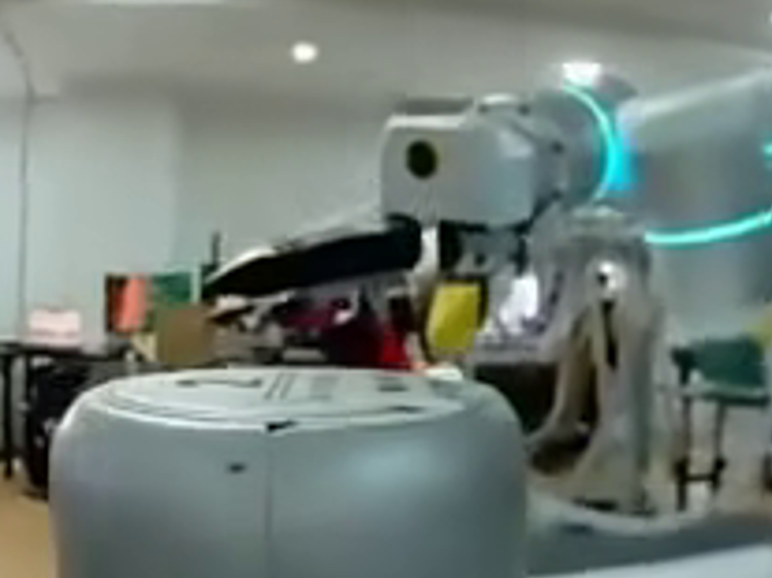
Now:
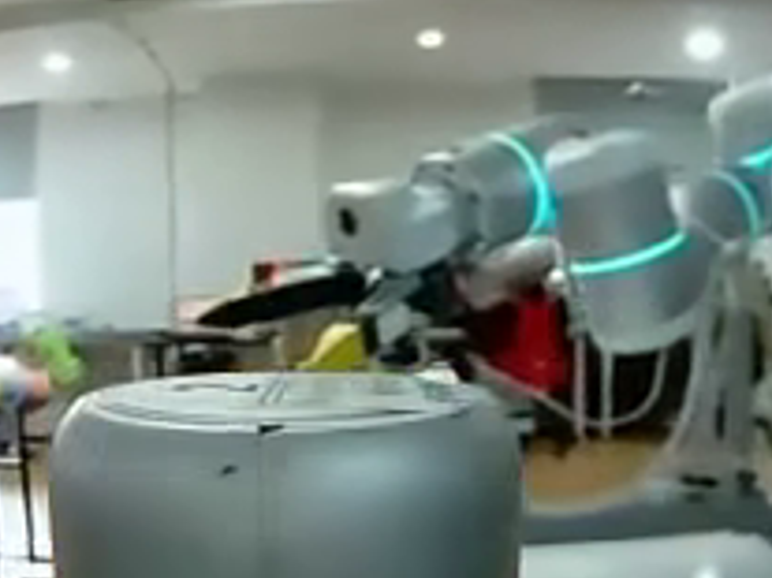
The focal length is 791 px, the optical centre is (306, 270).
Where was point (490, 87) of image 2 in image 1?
[354, 106]
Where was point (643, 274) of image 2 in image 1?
[749, 245]
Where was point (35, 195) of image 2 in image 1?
out of view
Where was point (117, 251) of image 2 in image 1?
out of view
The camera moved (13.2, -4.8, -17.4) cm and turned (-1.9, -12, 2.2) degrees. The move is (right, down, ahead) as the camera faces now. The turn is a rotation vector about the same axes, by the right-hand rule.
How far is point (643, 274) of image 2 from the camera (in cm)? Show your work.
In image 1: (749, 245)
Lens distortion: too large to triangulate
Depth ≈ 58.2 cm
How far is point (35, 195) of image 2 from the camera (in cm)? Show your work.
In image 1: out of view, so can't triangulate
Depth ≈ 494.0 cm
